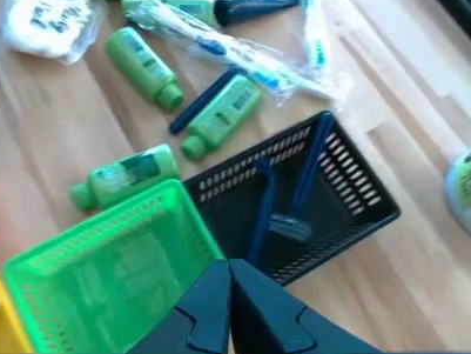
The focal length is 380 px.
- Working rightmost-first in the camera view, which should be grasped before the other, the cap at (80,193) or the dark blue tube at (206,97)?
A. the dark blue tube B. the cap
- A
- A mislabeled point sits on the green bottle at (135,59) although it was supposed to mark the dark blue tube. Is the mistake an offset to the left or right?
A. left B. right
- A
